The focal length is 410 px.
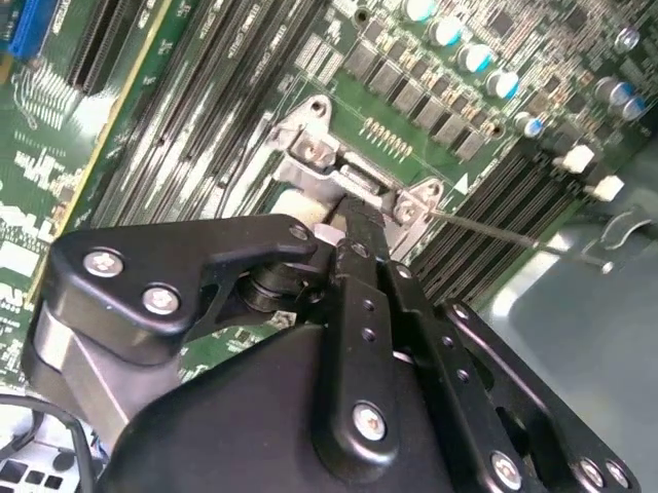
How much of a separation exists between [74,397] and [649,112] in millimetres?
211

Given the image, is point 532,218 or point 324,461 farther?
point 532,218

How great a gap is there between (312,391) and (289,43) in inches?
4.41

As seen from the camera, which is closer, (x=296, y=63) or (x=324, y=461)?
(x=324, y=461)

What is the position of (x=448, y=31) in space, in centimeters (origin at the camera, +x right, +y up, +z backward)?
(3.9, 6.9, -13.1)

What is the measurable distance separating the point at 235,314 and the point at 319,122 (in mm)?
77

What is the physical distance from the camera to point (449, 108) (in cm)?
14.8

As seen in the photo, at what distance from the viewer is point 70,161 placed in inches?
5.78

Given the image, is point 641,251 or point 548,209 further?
point 548,209

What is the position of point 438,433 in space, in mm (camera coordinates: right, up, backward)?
(21, -36, -77)

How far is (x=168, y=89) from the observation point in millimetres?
137

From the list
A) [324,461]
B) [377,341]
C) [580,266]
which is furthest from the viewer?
[580,266]

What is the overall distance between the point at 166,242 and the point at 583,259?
0.17 m

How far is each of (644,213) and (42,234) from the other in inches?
9.26

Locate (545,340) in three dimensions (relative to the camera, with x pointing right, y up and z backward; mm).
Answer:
(91, -40, -168)

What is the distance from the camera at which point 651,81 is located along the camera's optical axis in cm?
15.4

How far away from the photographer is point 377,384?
7.3cm

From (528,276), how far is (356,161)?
10.2cm

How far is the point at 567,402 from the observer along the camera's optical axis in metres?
0.15

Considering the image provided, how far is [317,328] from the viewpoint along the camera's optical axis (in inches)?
3.60

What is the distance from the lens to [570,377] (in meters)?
0.15

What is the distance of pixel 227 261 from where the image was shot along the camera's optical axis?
0.09m

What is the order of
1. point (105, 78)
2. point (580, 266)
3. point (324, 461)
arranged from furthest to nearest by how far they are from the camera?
point (580, 266) > point (105, 78) > point (324, 461)
